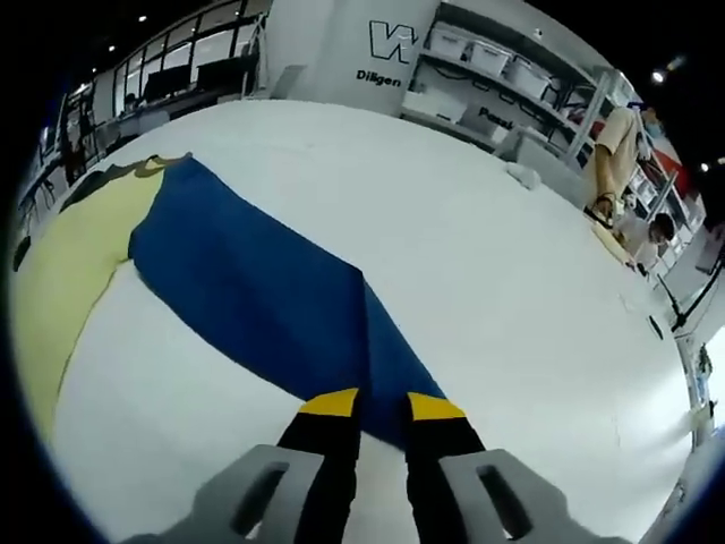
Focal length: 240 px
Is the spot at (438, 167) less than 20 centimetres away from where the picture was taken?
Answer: no
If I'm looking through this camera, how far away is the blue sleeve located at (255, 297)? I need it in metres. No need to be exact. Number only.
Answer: 0.14
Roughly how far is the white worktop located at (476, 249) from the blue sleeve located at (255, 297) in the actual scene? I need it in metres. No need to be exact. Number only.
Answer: 0.22
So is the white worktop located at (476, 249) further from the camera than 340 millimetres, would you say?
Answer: no
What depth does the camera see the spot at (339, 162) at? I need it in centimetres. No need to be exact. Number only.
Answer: 32
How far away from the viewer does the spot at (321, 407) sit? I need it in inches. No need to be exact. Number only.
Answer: 3
